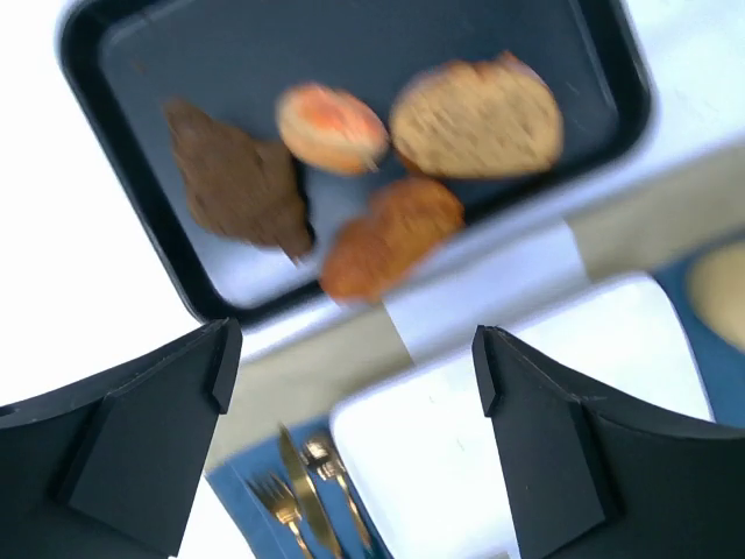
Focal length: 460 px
1. Work out the camera-relative left/right, up/down and forward/back move that takes the bread slice located at (482,119) to the spot where the dark brown pastry located at (239,177) is. Report lengths in centimetres. Round it.
15 cm left / 4 cm down / 2 cm back
2. In the wrist camera image, which vertical direction is the smooth white rectangular plate located at (412,436) from the dark brown pastry? Reply with down or up.
Down
3. If someone slid the dark brown pastry over to the glossy black tray located at (226,55), would it travel up or down in the frame?
Up
4. which way does the smooth white rectangular plate located at (412,436) need to move to get to the dark brown pastry? left or right?
Left
5. In terms of the image's left and right, which way does the glossy black tray located at (226,55) go to reach the smooth white rectangular plate located at (412,436)?
Right
6. Given a 30 cm finger opening, is the bread slice narrow enough?
Yes
